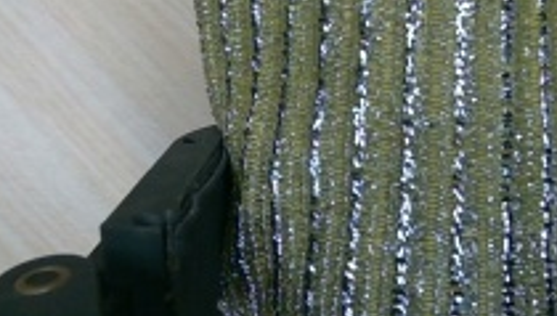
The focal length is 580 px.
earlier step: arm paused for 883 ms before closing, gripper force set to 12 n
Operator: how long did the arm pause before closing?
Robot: the arm paused for 883 ms before closing.
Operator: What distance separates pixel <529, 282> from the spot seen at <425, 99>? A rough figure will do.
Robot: about 1 in
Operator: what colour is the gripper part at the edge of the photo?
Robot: the gripper part is black.
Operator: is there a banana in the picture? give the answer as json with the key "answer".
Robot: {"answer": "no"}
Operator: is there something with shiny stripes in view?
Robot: yes, there is
